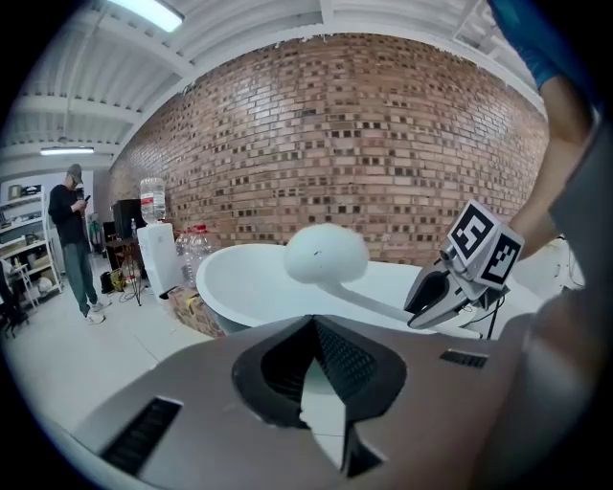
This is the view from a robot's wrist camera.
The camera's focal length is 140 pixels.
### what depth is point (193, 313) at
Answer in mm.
829

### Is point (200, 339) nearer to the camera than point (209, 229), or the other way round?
point (200, 339)

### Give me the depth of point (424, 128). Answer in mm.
654

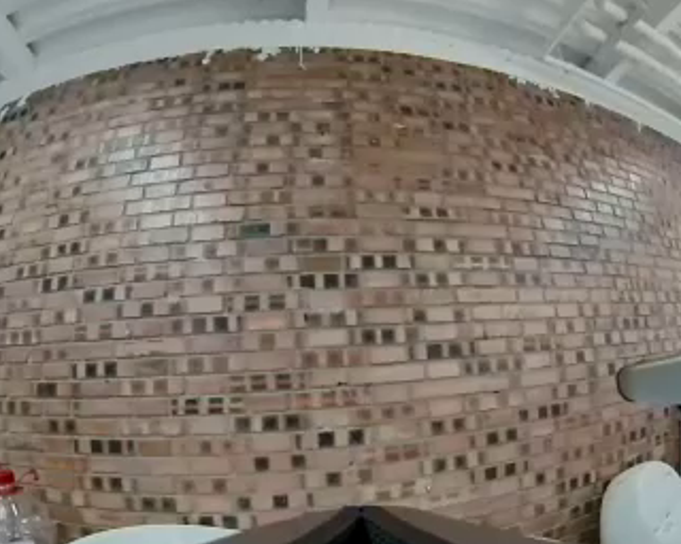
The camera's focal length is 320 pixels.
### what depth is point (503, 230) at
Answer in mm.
1156

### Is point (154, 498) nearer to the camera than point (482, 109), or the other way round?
point (154, 498)

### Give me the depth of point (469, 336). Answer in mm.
1008

